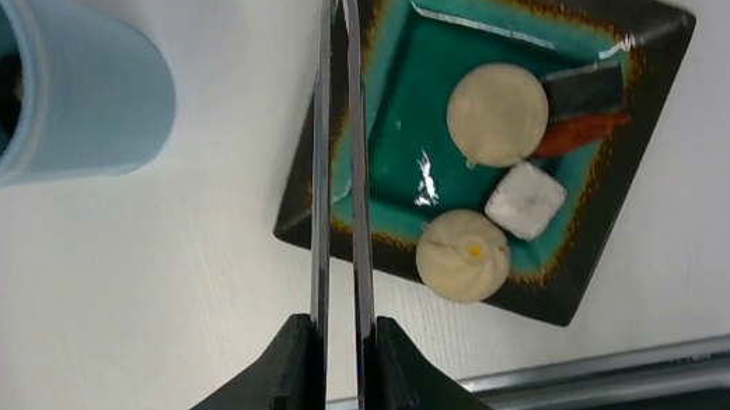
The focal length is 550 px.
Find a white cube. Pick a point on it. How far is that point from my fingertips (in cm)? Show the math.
Where the fingertips would meet: pixel (343, 330), depth ≈ 14.9 cm
White cube: pixel (527, 198), depth ≈ 33.6 cm
Forward = object depth - fingertip depth = 33.6 - 14.9 = 18.7 cm
Right of the fingertips ≈ 11.1 cm
Down from the fingertips ≈ -5.7 cm
Total distance = √(forward² + right² + down²) = √(18.7² + 11.1² + (-5.7)²) = 22.5 cm
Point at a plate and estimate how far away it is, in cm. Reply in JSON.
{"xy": [451, 4], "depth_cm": 33.4}
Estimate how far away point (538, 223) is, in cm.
33.8
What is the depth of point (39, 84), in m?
0.227
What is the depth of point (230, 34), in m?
0.360
